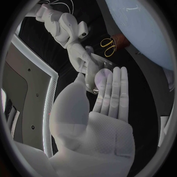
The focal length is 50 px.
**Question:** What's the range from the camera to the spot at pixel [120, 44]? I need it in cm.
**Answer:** 21.4 cm

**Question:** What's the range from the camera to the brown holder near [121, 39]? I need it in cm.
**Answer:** 19.6 cm

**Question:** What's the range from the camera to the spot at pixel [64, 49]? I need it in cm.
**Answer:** 98.7 cm

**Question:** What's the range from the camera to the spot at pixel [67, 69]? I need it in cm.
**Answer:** 128.1 cm

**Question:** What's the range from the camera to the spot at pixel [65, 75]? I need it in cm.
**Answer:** 127.7 cm

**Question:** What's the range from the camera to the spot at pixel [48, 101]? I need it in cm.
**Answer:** 113.5 cm

